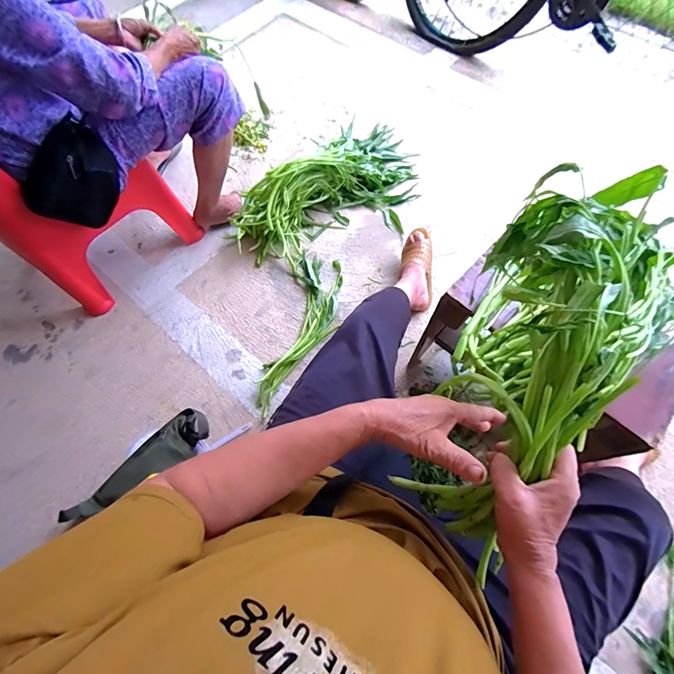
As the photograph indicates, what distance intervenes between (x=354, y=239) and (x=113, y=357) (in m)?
0.75

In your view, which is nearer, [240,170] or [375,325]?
[375,325]

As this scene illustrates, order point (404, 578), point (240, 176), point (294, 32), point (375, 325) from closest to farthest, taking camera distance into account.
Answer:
point (404, 578) → point (375, 325) → point (240, 176) → point (294, 32)

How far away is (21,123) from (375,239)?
2.694 ft

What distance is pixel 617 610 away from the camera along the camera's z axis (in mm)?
421

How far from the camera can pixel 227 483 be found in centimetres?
33.0

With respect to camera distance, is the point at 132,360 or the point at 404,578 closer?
the point at 404,578

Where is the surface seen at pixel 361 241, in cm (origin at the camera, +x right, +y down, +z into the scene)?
(7.3, -28.9, 109.2)

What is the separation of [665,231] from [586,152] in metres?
0.37

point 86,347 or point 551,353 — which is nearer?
point 551,353

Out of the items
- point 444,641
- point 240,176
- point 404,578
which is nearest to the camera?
point 444,641

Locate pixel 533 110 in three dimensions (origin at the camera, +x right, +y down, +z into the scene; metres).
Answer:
(0.727, -0.840, 1.339)

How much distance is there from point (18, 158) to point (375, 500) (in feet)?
2.91

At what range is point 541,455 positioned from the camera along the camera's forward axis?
32.9 centimetres

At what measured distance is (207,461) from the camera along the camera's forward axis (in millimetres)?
345

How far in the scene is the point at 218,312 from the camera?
1.00 meters

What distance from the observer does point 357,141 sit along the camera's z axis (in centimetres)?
117.5

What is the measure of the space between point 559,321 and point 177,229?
1016mm

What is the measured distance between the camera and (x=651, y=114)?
1.30m

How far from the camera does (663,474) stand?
0.81 metres

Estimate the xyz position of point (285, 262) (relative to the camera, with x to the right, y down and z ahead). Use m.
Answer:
(-0.150, -0.219, 1.057)

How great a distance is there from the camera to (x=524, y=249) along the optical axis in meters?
0.38

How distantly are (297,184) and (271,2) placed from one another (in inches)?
48.23
